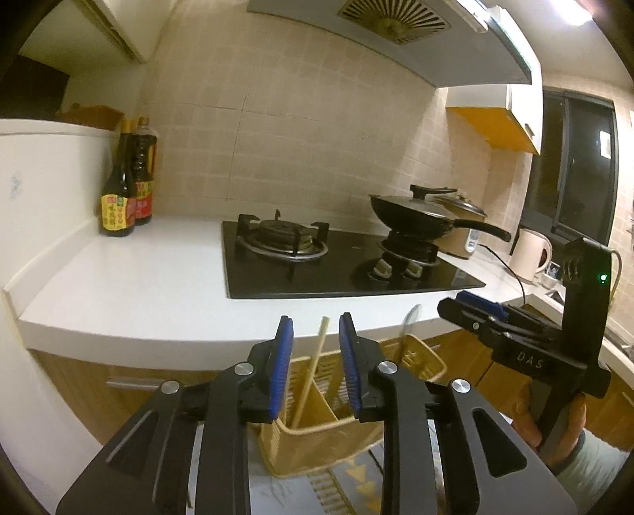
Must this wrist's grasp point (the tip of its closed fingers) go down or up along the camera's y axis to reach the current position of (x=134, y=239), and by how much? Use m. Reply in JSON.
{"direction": "up", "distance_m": 0.086}

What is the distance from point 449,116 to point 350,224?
30.50 inches

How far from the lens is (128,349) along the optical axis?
0.665ft

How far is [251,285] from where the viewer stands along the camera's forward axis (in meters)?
0.367

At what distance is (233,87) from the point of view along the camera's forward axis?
22.97 inches

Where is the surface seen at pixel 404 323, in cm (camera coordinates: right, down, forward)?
(13.9, 9.6, 36.1)

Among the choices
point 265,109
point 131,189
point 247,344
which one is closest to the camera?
point 247,344

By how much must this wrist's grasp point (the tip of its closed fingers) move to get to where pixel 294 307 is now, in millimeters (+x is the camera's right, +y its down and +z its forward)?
(-32, 29, 214)

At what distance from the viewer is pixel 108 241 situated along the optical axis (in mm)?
386

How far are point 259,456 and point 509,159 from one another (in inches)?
66.87

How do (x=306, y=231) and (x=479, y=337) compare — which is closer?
(x=479, y=337)

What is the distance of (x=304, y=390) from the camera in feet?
0.670

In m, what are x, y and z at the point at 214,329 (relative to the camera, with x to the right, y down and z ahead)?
(-0.118, 0.077, 0.259)

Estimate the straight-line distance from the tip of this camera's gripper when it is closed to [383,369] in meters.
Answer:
0.058

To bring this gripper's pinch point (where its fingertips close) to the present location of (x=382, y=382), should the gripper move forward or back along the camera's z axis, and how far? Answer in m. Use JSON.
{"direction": "back", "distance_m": 0.056}

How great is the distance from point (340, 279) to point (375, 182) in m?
0.605

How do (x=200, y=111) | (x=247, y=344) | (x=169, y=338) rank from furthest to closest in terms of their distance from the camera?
1. (x=200, y=111)
2. (x=247, y=344)
3. (x=169, y=338)

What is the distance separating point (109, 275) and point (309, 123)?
72.9cm

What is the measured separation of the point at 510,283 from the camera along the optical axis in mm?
748

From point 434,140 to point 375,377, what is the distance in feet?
3.870

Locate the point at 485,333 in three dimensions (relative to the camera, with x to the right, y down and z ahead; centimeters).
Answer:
(12.0, 5.0, 13.8)

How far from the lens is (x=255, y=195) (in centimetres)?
76.4

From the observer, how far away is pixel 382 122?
2.672 feet

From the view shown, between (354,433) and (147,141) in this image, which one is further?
(147,141)

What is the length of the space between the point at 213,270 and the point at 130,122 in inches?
15.96

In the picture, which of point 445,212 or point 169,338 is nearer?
point 169,338

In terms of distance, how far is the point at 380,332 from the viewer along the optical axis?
13.51 inches
